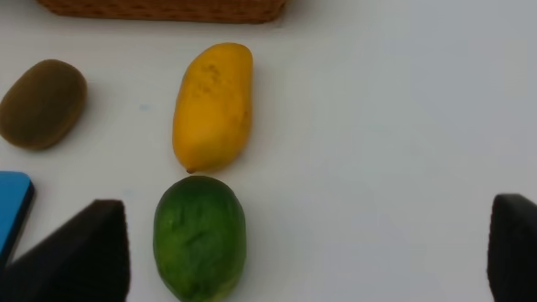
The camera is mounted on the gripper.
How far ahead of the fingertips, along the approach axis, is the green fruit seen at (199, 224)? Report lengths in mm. about 173 millimetres
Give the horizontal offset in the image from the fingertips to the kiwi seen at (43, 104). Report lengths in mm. 194 millimetres to the left
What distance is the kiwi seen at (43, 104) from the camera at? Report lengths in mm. about 428 millimetres
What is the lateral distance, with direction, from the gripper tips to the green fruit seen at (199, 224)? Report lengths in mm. 58 millimetres to the left
